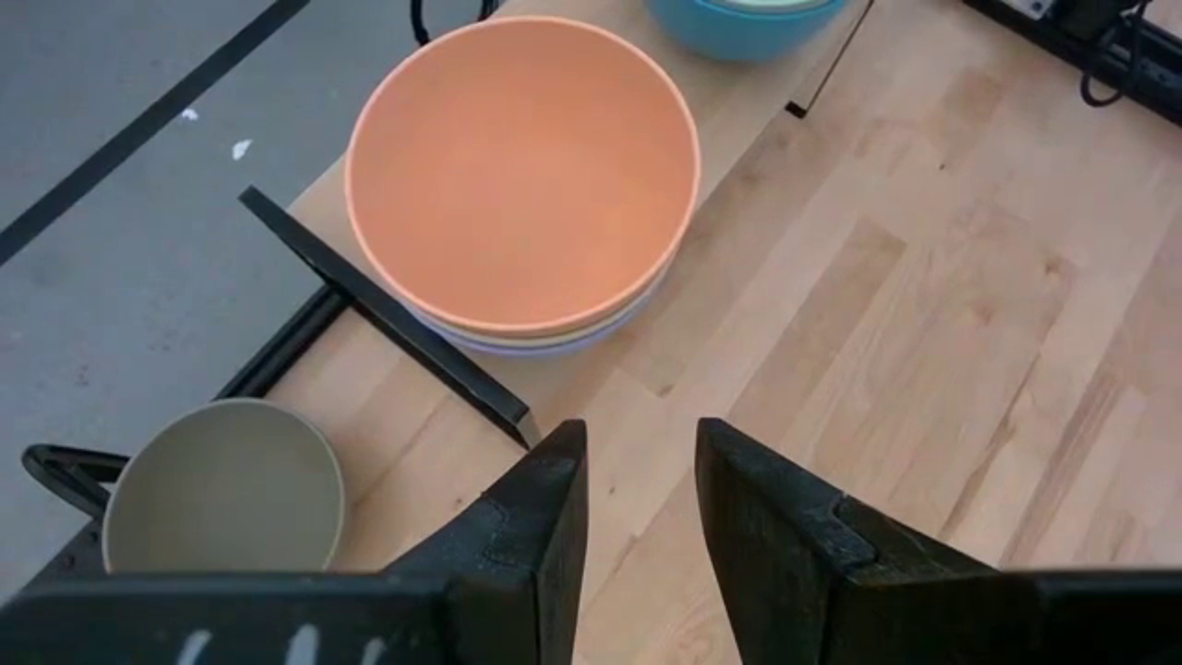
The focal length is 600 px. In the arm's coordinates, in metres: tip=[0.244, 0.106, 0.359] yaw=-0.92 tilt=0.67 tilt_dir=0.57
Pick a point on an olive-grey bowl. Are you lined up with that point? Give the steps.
Olive-grey bowl: at (220, 490)
Spot straight below the gripper: (582, 513)
Error right in the picture ≈ -0.262 m
Error up in the picture ≈ 0.015 m
Picture right, in the arm's axes = (cos(yaw), sin(yaw)) = (cos(-0.92), sin(-0.92)) = (0.606, -0.796)
Picture up, in the arm's axes = (-sin(yaw), cos(yaw)) = (0.796, 0.606)
Move = error right * picture right + error up * picture up = -0.262 * (0.606, -0.796) + 0.015 * (0.796, 0.606) = (-0.147, 0.218) m
Target = tip + move = (0.244, 0.106) + (-0.147, 0.218) = (0.097, 0.324) m
Length of the move = sqrt((-0.147)^2 + 0.218^2) = 0.263 m
Lined up (within 0.02 m)? 0.263 >= 0.02, so no
